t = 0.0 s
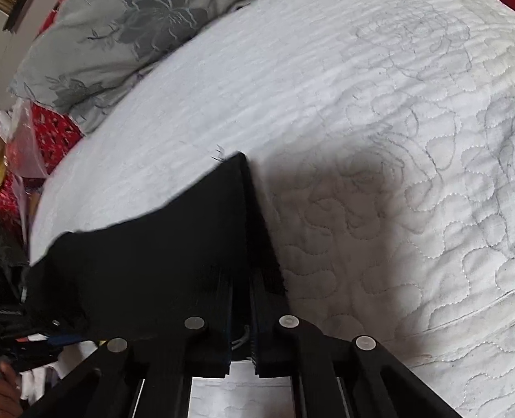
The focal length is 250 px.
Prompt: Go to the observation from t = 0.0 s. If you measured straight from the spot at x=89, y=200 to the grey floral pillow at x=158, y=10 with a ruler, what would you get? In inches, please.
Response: Somewhere around 12.2 inches.

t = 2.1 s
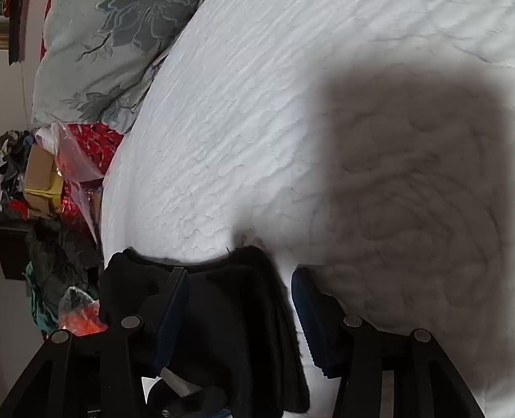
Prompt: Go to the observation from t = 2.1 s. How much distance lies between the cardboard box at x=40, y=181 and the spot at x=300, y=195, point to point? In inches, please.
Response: Around 48.5 inches, point to point.

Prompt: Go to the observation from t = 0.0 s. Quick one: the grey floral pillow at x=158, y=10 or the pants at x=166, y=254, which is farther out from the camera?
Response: I'd go with the grey floral pillow.

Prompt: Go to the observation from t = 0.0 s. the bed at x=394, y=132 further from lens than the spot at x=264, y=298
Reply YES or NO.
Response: YES.

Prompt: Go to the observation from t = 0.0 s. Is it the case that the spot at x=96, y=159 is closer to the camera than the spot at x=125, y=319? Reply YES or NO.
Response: NO.

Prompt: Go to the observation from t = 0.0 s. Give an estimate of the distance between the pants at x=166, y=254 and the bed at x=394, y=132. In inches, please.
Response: Around 6.7 inches.

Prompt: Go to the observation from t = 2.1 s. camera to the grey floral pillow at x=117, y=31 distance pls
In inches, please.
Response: It's about 10.2 inches away.

